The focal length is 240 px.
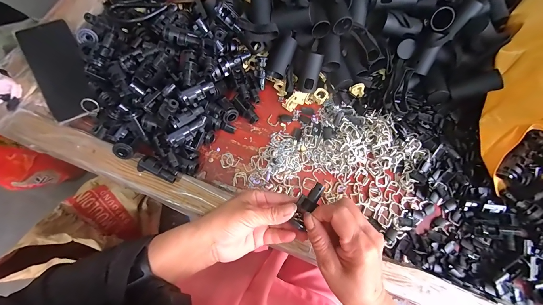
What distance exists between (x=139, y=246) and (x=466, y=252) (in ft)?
1.425

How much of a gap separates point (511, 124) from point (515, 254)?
0.183 m

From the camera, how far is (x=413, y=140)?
0.387m

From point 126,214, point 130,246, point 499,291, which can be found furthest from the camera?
point 126,214

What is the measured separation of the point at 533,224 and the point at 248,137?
0.427 meters

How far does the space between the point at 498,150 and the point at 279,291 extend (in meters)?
0.368

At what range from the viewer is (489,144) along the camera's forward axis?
0.351 m

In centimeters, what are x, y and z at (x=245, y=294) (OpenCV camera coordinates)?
(-3.3, 18.5, 31.2)

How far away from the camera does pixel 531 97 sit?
323 millimetres

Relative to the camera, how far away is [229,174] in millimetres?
374

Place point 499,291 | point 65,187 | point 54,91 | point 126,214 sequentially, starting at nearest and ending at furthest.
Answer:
1. point 499,291
2. point 54,91
3. point 126,214
4. point 65,187

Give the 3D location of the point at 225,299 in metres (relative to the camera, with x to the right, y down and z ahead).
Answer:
(-0.059, 0.187, 0.305)

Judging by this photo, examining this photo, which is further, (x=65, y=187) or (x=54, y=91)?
(x=65, y=187)

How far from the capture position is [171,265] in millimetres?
241

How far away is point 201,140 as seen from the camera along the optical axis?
357 mm

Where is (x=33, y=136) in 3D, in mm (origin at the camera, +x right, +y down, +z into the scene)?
(-354, -24, 357)

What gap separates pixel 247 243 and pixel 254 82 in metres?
0.257

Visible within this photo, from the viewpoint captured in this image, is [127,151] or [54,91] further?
[54,91]

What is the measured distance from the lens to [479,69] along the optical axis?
36.3 cm

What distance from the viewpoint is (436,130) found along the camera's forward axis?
38.2 cm

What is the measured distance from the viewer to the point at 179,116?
1.082ft

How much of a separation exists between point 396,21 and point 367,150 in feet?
0.674
